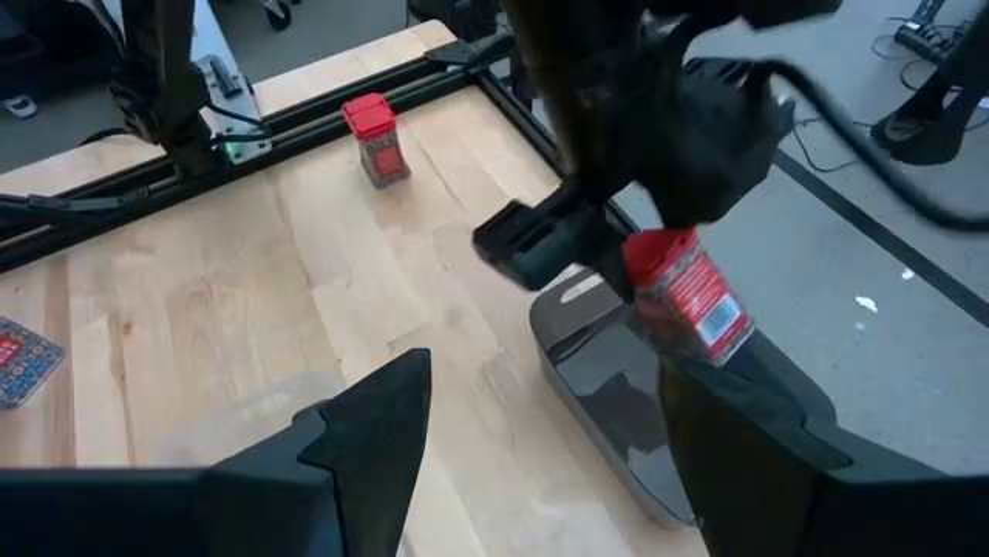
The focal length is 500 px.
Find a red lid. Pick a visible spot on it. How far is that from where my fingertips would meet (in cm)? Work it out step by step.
Where the fingertips would meet: pixel (544, 363), depth ≈ 10.9 cm
Red lid: pixel (368, 116), depth ≈ 53.5 cm
Forward = object depth - fingertip depth = 53.5 - 10.9 = 42.6 cm
Right of the fingertips ≈ -14.8 cm
Down from the fingertips ≈ -19.3 cm
Straight-line distance = sqrt(forward^2 + right^2 + down^2) = sqrt(42.6^2 + (-14.8)^2 + (-19.3)^2) = 49.1 cm
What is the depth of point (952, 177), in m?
1.61
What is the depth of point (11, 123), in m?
2.12
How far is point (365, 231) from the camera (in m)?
0.55
